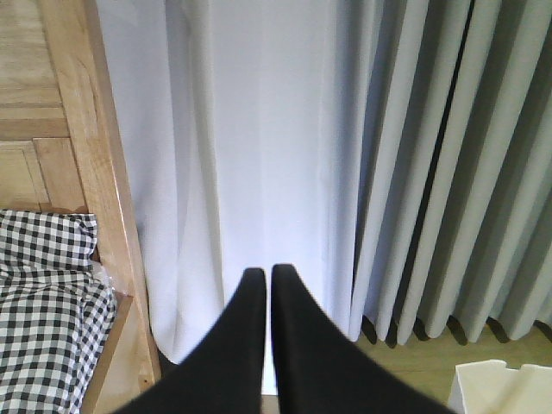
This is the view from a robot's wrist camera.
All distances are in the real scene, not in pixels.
> Checking: how far is the spot at pixel <458, 315> from the spot at pixel <195, 90>?
Approximately 1034 mm.
> Is the spot at pixel <492, 282> in excess of 2500 mm from the lens? Answer yes or no.
No.
> closer one? the spot at pixel <458, 315> / the spot at pixel <53, 86>
Going with the spot at pixel <53, 86>.
